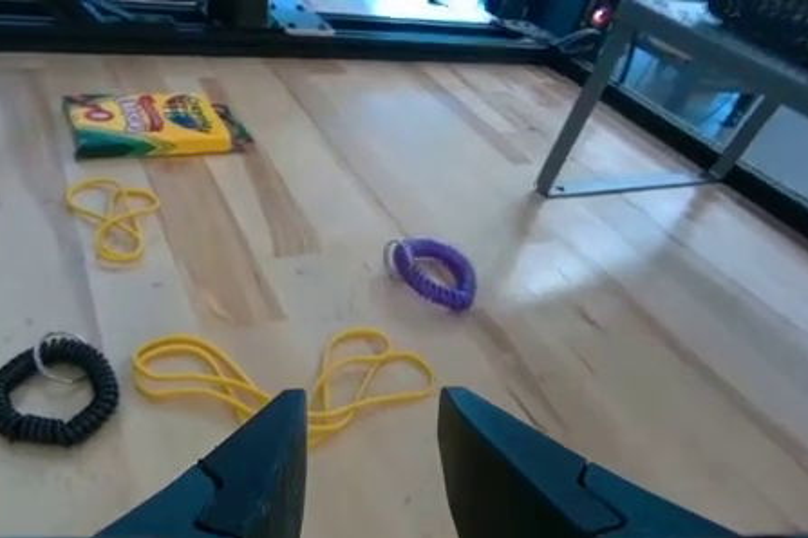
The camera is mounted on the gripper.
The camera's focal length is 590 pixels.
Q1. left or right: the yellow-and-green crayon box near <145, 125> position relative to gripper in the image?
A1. left

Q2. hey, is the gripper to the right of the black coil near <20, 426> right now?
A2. yep

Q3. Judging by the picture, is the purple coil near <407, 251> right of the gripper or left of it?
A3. right

